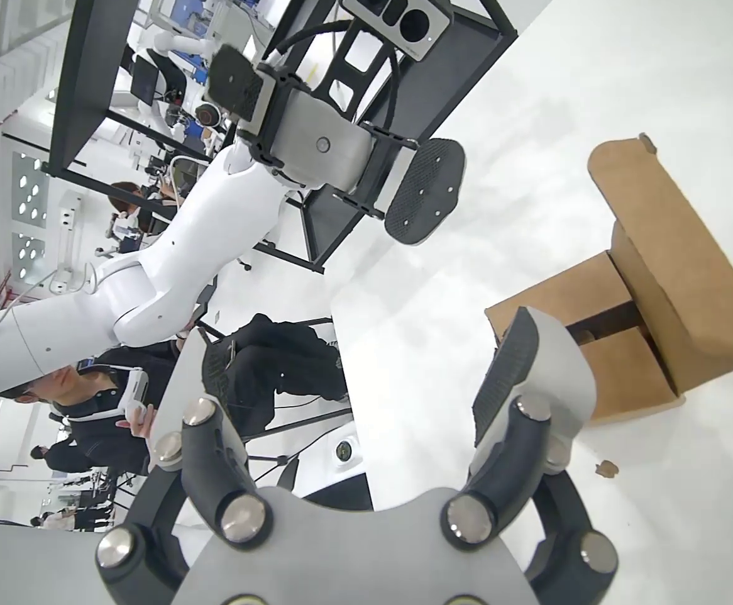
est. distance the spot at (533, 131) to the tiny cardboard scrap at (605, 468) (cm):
31
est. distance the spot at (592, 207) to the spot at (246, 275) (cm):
241
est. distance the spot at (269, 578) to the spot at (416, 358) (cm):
31
